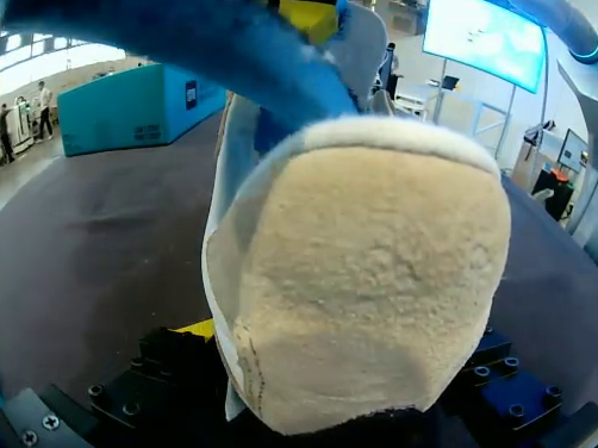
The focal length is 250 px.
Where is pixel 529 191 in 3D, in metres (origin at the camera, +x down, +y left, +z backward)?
(-0.357, -2.452, -1.842)

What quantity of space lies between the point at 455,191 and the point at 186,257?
0.172 metres

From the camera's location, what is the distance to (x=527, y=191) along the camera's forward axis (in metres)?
1.885

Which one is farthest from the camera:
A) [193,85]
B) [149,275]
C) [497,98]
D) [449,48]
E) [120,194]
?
[497,98]

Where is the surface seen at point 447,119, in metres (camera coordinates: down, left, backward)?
(-1.605, -2.214, -3.111)

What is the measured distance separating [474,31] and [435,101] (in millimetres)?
2032

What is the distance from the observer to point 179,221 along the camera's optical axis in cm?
20.2

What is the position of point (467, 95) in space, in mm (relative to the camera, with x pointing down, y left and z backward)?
(-1866, -2363, -2672)

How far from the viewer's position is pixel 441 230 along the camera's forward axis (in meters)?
0.038

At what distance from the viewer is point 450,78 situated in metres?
2.861

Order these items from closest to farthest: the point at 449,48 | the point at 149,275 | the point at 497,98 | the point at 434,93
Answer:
1. the point at 149,275
2. the point at 449,48
3. the point at 497,98
4. the point at 434,93

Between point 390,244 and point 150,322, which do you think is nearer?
point 390,244

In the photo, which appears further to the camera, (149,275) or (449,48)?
(449,48)

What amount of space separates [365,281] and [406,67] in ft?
14.767

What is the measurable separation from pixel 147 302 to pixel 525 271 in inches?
12.39

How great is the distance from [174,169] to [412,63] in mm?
4286

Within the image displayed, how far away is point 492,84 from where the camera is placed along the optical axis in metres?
2.187

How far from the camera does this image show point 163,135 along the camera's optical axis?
0.355m

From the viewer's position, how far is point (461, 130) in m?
2.938

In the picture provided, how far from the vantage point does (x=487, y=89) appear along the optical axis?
2.294 metres

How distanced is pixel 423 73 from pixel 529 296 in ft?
14.002

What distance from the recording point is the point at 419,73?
3.190 meters

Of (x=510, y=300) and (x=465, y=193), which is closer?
(x=465, y=193)
